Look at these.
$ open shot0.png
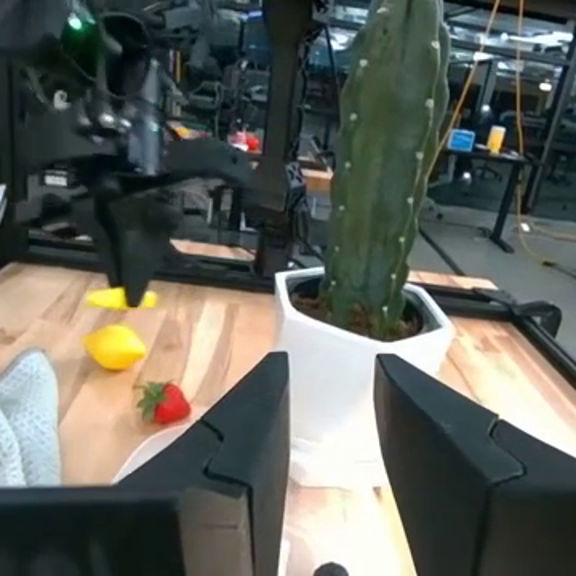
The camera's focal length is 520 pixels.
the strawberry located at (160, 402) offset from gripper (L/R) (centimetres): 13 to the left
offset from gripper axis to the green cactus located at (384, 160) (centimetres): 5 to the right; 1 up
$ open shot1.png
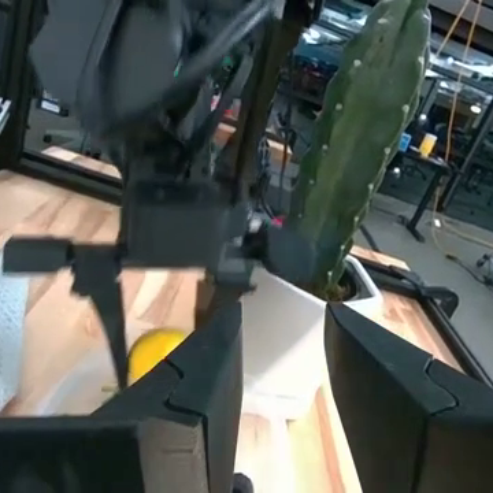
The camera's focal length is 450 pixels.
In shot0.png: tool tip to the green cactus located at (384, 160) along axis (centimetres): 26
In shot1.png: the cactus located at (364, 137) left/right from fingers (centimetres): 8 to the right
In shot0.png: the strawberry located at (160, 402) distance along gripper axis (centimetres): 29
